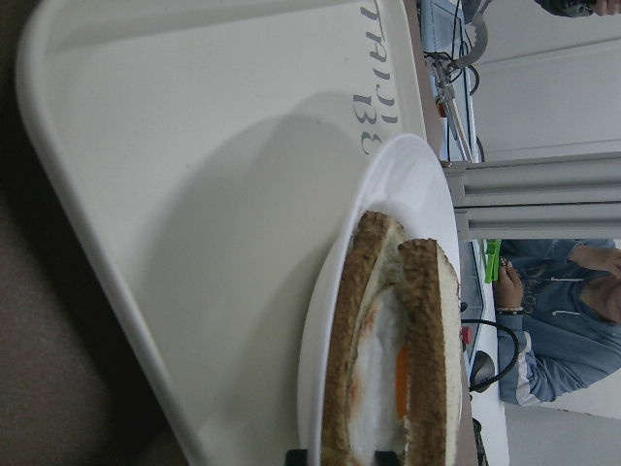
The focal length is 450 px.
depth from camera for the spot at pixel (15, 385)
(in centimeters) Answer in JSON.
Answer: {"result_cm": 10.4}
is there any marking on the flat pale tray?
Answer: yes, it has dark decorative lettering printed near one edge.
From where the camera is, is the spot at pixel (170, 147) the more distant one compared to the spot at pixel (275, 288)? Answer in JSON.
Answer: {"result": false}
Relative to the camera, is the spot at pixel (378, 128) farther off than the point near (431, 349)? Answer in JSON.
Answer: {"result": true}
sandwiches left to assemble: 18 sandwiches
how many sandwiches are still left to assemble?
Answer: there are 18 sandwiches left to assemble.
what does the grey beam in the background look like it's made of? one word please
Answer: metal
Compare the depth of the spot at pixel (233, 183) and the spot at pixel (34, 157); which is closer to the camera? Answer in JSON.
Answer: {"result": "spot at pixel (34, 157)"}
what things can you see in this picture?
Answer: there's a pale tray with writing on it, a white bowl or plate holding a sandwich, a metal frame, some cables and a person in a blue hoodie.
